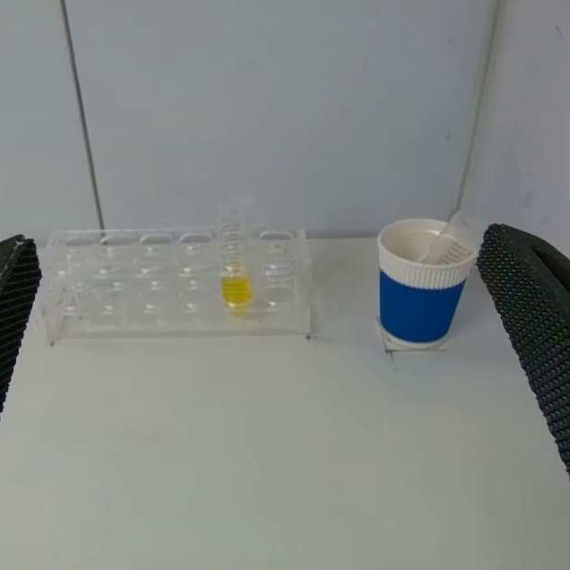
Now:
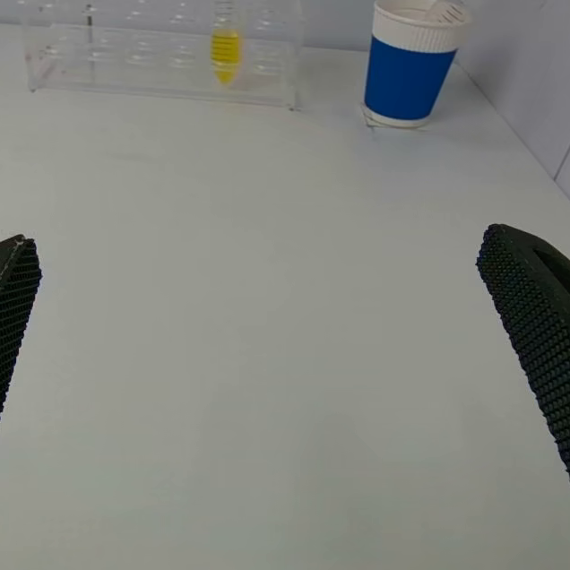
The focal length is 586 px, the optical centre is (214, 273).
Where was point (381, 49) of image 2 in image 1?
[390, 283]
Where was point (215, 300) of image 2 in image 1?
out of view
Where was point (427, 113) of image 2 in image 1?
[443, 334]
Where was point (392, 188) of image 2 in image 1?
[419, 447]
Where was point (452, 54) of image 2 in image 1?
[460, 285]
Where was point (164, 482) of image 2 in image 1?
out of view
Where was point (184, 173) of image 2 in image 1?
[206, 453]
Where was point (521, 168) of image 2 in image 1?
hidden
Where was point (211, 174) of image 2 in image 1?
[233, 451]
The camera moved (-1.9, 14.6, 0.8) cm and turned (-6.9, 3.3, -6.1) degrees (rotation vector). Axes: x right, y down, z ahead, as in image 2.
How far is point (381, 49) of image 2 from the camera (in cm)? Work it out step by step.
Match in image 1: (390, 283)
Lens distortion: small
Corrected for the turn = (390, 283) rotated by (6.9, -3.3, 6.1) degrees = (356, 229)
Shift in y = 229 − 49 = 180 px
Pixels from centre = 229 − 273 = -44 px
Depth = (focal length × move down − pixels from centre × move ahead) ÷ shift = (586 × 14.6 − (-44) × 0.8) ÷ 180 = (8555.6 − (-35.2)) ÷ 180 = 8590.8 ÷ 180 = 47.7 cm
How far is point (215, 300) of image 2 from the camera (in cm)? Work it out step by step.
Match in image 1: out of view, so can't triangulate
Depth ≈ 31.4 cm
